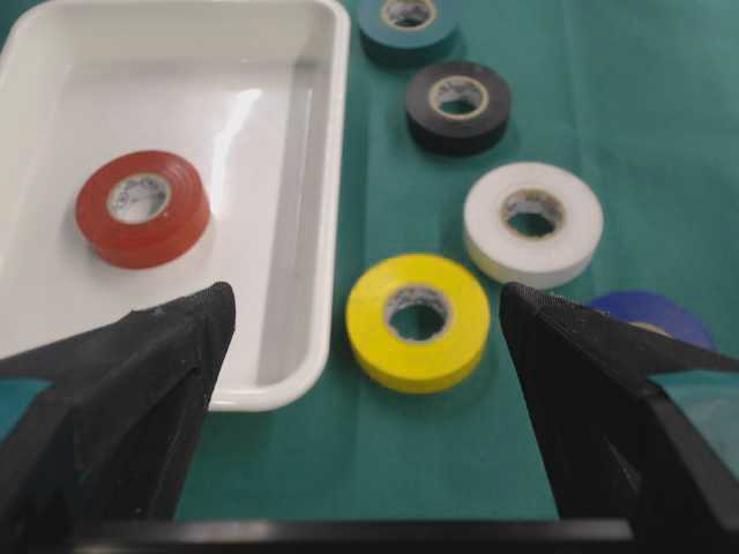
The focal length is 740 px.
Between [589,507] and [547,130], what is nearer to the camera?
[589,507]

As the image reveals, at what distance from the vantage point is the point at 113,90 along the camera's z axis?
20.01 inches

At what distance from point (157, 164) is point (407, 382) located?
0.200m

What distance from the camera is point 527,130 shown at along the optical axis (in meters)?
0.471

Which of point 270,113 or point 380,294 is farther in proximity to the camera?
point 270,113

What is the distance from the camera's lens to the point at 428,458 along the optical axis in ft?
1.185

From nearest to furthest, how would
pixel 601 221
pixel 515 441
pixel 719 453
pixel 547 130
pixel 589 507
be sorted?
pixel 719 453, pixel 589 507, pixel 515 441, pixel 601 221, pixel 547 130

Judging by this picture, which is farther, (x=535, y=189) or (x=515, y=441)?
(x=535, y=189)

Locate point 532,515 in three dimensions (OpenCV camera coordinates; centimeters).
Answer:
(8.2, 11.5, 34.4)

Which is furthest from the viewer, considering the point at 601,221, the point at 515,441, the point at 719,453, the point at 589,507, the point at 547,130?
the point at 547,130

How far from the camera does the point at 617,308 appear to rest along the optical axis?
0.383m

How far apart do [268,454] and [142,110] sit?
0.260 metres

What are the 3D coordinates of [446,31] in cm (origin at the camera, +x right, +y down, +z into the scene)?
(5.9, -16.3, 50.1)

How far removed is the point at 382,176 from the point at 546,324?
1.089ft

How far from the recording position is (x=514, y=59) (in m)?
0.507

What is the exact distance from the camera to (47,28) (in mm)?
501

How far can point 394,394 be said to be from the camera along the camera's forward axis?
0.380m

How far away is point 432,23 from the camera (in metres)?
0.507

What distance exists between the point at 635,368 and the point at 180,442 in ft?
0.261

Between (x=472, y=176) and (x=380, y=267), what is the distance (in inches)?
3.87

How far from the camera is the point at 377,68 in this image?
510 mm

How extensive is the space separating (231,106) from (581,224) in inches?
9.56

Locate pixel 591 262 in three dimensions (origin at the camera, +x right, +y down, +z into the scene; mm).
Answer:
(132, -4, 416)
